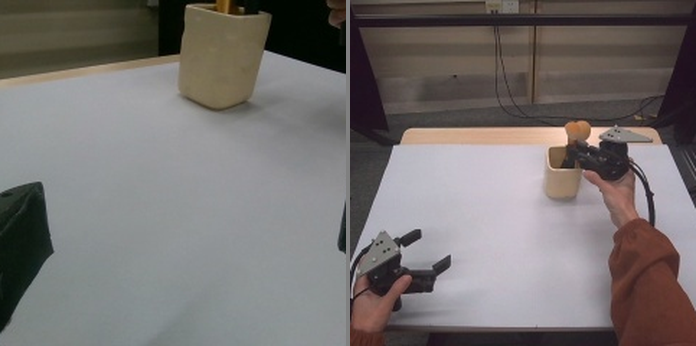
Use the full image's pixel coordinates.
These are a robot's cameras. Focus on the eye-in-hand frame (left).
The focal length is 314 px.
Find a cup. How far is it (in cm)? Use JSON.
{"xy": [225, 54], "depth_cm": 34.5}
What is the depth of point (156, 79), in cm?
46.7
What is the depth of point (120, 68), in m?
0.494
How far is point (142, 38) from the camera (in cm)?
178.0
